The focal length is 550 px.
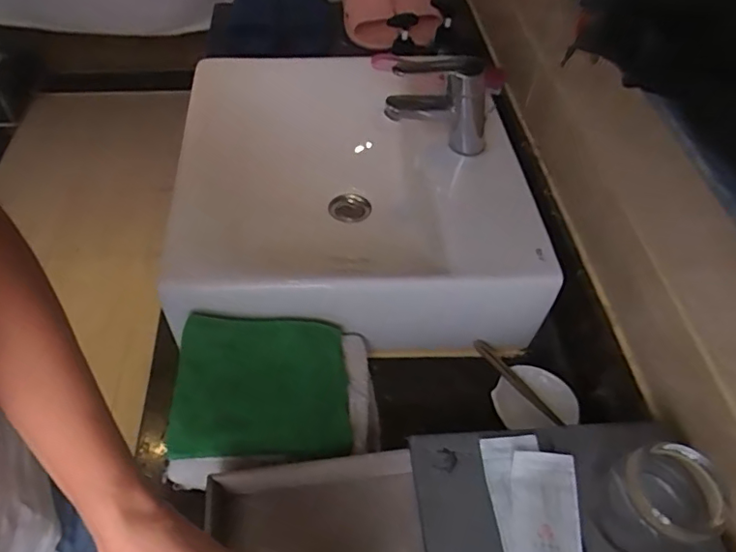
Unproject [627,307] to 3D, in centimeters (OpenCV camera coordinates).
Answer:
(27.2, 3.5, 58.9)

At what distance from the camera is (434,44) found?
101.5 cm

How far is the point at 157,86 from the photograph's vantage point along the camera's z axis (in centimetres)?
251.3

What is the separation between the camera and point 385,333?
2.134 ft

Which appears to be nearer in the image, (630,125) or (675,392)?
(675,392)

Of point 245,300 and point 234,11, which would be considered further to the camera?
point 234,11

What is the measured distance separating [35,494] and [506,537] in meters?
0.35

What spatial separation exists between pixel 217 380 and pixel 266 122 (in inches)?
18.89

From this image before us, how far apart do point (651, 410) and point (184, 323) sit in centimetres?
49.1

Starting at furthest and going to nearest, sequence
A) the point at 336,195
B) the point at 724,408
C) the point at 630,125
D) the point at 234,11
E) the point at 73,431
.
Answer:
the point at 234,11 > the point at 336,195 > the point at 630,125 > the point at 724,408 > the point at 73,431

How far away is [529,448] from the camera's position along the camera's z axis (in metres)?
0.46

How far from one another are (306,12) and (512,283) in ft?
3.34

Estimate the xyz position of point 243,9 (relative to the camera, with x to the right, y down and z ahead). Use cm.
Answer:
(-30.2, -63.9, 133.1)

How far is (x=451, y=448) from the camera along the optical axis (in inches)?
18.35

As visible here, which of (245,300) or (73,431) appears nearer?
(73,431)

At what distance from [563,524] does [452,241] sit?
0.39 meters

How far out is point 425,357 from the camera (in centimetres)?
69.2

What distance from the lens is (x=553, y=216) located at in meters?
0.74

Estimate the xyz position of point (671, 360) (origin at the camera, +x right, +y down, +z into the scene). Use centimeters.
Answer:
(28.8, 8.1, 53.1)

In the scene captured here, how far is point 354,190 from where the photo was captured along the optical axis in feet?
2.77

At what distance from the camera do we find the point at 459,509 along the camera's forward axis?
0.44 meters

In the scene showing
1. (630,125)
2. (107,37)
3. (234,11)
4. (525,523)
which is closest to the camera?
(525,523)

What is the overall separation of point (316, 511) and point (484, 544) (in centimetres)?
15.0
